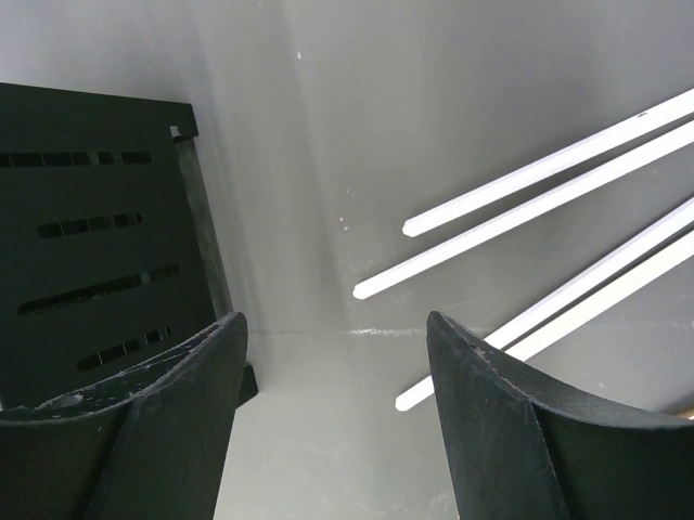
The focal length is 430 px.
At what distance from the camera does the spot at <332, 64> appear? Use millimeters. 202 mm
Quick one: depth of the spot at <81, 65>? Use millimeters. 304 mm
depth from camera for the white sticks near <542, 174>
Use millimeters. 164 mm
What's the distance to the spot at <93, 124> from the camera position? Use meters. 0.205 m
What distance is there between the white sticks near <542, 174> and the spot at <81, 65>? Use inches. 12.6 in
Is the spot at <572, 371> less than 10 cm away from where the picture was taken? no
